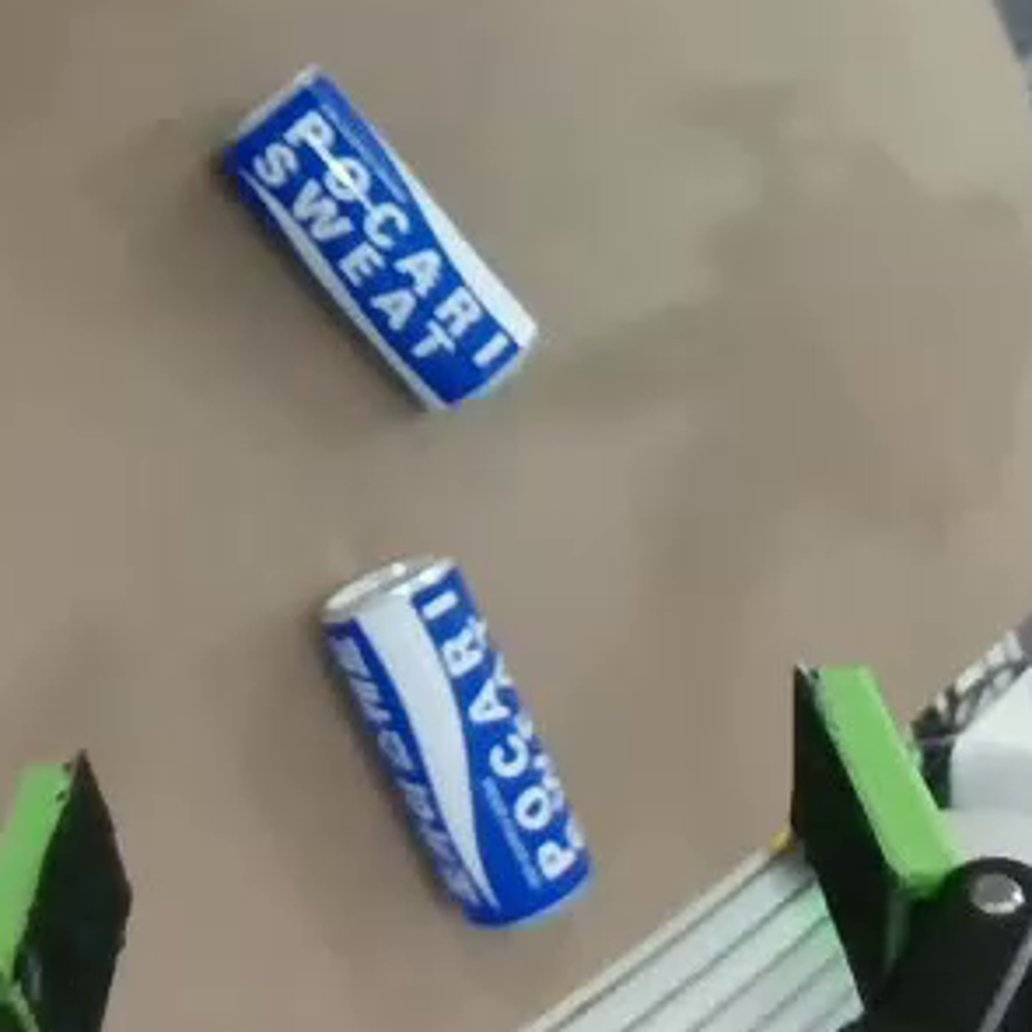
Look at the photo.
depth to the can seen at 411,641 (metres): 0.454
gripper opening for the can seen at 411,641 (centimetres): 5.6
